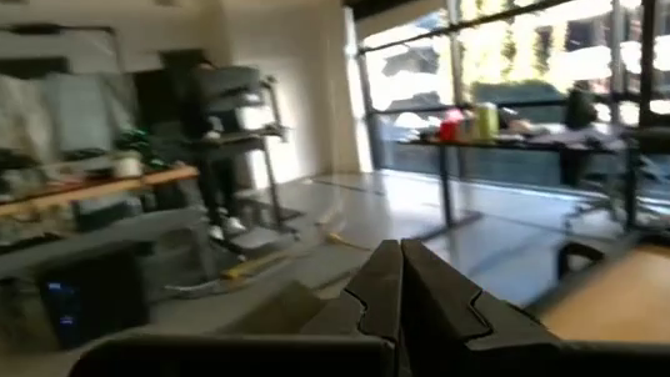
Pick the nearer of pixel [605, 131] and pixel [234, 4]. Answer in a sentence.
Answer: In the comparison between pixel [605, 131] and pixel [234, 4], the closer to the camera is pixel [605, 131].
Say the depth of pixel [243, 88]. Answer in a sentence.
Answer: The camera sees pixel [243, 88] at a depth of 2.98m.
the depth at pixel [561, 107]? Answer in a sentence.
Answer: The image puts pixel [561, 107] at a depth of 3.20m.
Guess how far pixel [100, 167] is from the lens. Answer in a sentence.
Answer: Judging by eye, pixel [100, 167] is 2.79m from the camera.
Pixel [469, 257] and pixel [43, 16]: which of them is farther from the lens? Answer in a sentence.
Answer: Ranking pixel [469, 257] and pixel [43, 16] by depth, the farther comes out as pixel [43, 16].
